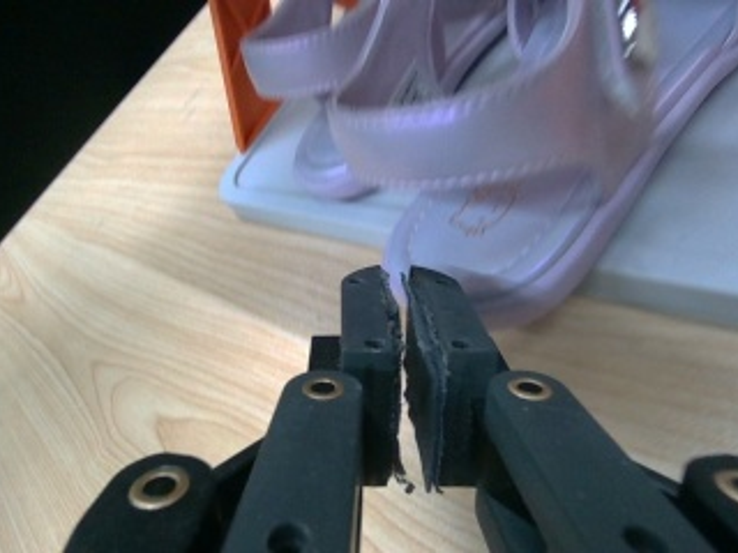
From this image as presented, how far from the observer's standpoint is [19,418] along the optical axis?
0.249 metres

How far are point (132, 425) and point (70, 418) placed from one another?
0.164 ft

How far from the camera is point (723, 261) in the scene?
0.110 m

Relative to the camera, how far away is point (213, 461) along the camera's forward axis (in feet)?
0.540

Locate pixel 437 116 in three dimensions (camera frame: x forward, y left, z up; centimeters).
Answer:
(10.3, -1.4, 3.3)

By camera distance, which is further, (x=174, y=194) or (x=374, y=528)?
(x=174, y=194)

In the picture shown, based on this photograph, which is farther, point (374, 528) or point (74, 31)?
point (74, 31)

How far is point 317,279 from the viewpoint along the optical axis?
0.188 metres

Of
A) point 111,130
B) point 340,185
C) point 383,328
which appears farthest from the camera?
point 111,130

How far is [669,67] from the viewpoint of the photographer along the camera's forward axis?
0.142m

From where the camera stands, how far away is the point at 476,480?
7.8cm

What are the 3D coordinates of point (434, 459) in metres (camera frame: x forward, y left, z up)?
(0.079, -0.010, -0.029)

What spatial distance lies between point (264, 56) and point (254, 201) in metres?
0.079

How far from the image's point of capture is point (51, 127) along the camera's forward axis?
60.2cm

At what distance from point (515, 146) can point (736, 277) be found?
54mm

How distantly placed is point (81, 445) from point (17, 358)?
4.74 inches

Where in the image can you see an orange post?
[241, 63]

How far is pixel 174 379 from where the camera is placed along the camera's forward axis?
0.201 metres
